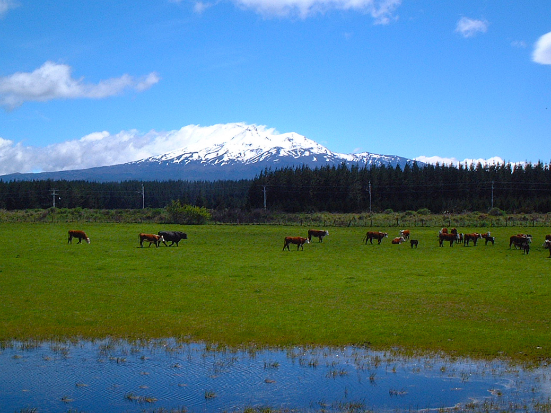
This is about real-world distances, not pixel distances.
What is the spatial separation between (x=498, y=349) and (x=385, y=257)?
22122mm

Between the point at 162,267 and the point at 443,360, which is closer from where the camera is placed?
the point at 443,360

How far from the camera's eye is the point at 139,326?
55.6 ft

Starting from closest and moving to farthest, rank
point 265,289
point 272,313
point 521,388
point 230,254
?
point 521,388
point 272,313
point 265,289
point 230,254

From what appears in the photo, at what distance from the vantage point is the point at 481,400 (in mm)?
10735

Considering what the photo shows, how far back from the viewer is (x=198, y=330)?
54.0 ft

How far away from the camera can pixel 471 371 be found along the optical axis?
12.7 m

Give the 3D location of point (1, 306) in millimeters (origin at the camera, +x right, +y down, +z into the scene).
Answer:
(-10006, 3648, 19583)

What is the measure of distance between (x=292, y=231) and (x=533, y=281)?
39.7 metres

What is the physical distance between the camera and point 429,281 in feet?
83.5

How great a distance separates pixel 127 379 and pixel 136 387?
23.7 inches

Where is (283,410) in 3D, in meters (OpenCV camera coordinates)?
(0.16, 3.88, 10.28)

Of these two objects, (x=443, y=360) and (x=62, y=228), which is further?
(x=62, y=228)

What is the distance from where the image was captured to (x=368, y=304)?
65.8 ft

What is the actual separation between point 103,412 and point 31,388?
226 centimetres

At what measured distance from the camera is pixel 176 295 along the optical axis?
22221mm

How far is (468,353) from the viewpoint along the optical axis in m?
14.0

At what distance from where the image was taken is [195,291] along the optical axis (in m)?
23.1

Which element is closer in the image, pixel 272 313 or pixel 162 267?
pixel 272 313

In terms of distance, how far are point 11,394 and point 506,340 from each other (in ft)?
41.0

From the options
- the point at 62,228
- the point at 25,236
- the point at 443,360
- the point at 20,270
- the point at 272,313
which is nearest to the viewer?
the point at 443,360

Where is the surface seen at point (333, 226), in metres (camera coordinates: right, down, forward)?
(8.19, 2.79, 76.63)

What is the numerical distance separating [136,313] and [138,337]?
3308 mm
